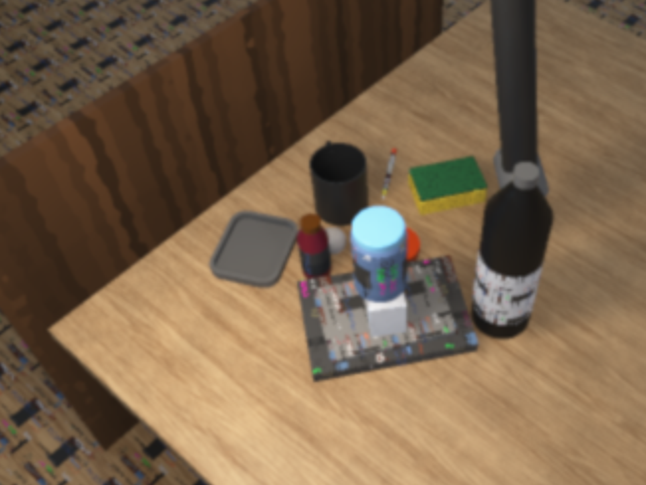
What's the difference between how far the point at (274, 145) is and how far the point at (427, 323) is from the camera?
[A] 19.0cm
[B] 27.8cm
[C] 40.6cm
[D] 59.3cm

D

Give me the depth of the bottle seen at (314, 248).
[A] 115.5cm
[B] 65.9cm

A

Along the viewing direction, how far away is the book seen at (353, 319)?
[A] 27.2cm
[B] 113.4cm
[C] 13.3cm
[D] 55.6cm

B

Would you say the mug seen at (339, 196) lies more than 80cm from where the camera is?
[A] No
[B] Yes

B

